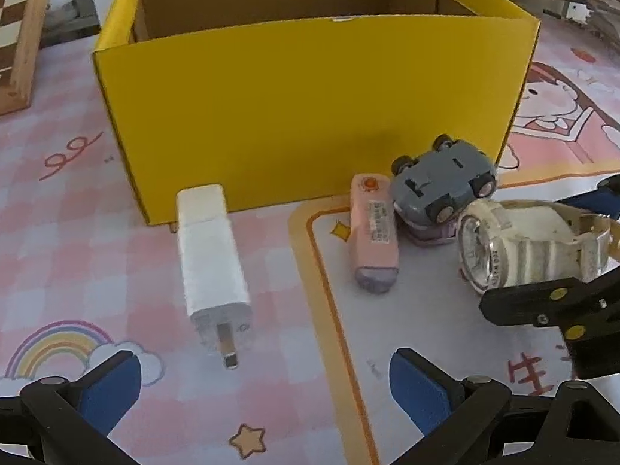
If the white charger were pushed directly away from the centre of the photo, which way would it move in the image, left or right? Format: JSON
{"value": "left"}
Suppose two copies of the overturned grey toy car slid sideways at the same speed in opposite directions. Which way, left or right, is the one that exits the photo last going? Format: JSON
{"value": "left"}
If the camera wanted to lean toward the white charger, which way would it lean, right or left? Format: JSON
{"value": "left"}
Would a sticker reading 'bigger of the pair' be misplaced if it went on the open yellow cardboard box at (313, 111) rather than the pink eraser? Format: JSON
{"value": "no"}
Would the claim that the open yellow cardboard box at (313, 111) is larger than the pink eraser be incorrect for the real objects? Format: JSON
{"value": "no"}
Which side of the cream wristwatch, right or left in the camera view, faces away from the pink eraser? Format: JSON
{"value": "right"}
